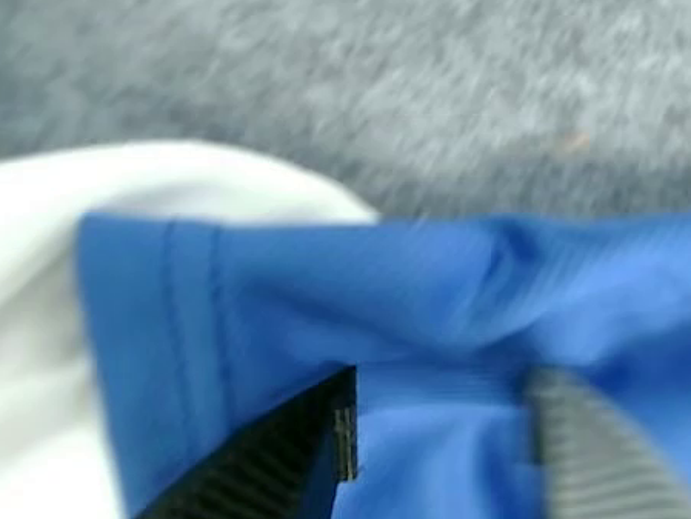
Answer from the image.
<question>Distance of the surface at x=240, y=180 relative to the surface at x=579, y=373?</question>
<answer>Estimated: 6.6 cm.</answer>
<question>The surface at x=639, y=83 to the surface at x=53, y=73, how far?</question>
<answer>9.6 cm</answer>
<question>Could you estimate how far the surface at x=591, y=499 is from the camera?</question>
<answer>About 8.7 cm from the camera.</answer>
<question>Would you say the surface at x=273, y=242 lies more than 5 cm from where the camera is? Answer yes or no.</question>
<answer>yes</answer>
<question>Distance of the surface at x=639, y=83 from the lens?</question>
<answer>Its depth is about 11.2 cm.</answer>
